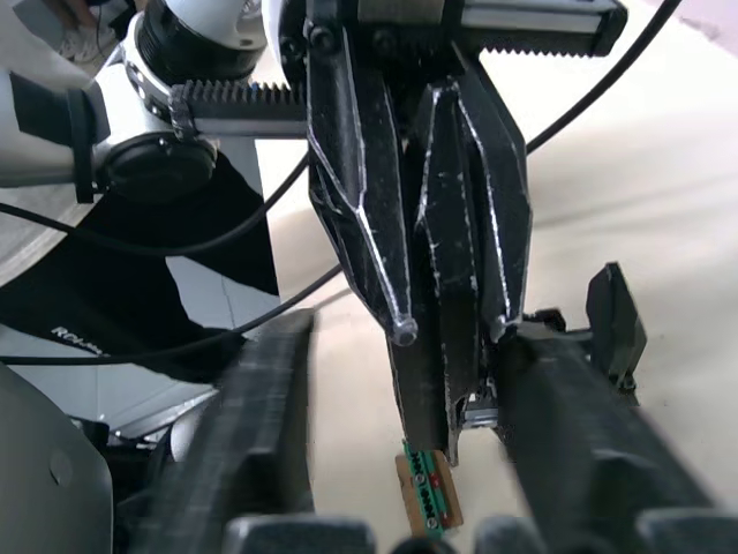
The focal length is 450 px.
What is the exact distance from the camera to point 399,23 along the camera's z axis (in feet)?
0.28

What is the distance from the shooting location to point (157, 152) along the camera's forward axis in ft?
0.81

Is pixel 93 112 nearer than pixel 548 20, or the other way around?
pixel 548 20

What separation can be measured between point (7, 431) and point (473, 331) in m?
0.23

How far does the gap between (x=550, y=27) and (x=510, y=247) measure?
0.192ft

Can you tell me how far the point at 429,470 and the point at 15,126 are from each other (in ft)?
0.88

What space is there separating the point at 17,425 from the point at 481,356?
239mm

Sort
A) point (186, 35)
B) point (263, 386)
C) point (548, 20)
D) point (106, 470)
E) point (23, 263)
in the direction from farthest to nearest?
point (23, 263) > point (106, 470) > point (186, 35) > point (548, 20) > point (263, 386)

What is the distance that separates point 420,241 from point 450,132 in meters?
0.02

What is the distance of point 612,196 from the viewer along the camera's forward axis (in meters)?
0.30

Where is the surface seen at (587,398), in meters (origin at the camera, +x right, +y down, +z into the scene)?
(0.030, 0.017, 0.064)

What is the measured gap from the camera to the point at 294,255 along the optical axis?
1.147 ft

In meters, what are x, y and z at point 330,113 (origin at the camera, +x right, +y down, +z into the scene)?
(-0.008, -0.030, 0.083)

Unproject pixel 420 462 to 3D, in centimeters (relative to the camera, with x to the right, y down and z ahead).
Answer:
(2.3, 9.1, 22.6)

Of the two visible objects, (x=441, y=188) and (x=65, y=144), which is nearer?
(x=441, y=188)

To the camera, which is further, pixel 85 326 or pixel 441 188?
pixel 85 326

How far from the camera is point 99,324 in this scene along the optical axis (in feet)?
2.16

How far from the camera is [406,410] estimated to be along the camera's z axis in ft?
0.28

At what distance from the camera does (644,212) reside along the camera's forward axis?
28.3 centimetres

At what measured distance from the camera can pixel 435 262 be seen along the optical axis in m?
0.07

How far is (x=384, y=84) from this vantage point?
0.284ft

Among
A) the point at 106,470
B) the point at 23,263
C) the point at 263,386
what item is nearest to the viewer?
the point at 263,386

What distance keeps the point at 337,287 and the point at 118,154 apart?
6.13 inches
